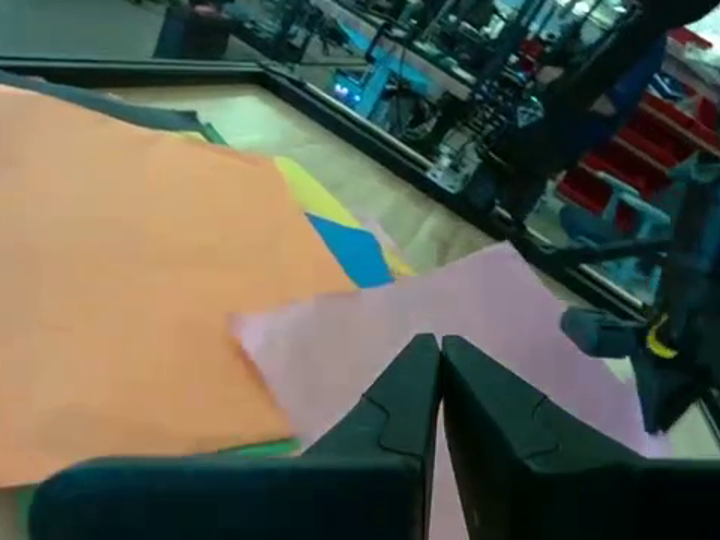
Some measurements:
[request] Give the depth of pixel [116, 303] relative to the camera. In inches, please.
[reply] 10.9 in
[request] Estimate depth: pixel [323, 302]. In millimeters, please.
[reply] 357 mm
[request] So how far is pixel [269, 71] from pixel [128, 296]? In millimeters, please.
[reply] 567 mm
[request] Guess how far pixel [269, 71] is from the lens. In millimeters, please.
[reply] 753 mm
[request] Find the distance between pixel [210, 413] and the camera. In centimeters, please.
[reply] 24.8 cm
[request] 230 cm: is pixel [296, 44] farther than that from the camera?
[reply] Yes
